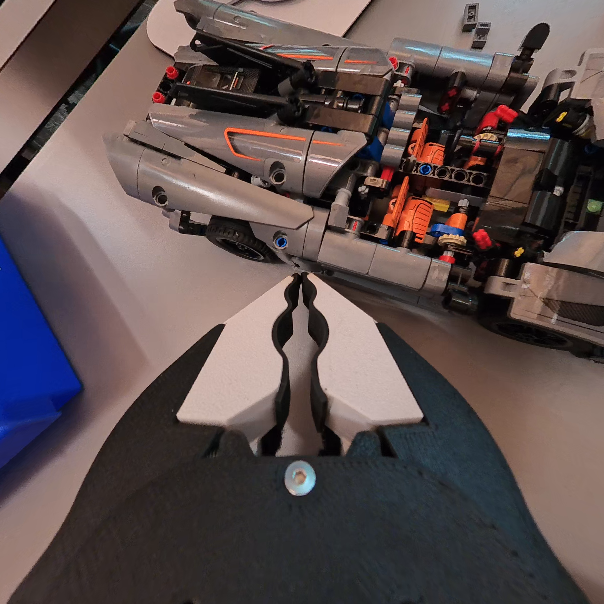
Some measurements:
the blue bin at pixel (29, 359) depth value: 7 inches
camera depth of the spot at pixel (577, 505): 5 inches
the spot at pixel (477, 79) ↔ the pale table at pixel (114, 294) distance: 10 inches
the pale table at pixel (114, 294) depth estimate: 8 inches
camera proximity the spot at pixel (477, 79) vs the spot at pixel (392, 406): The spot at pixel (392, 406)
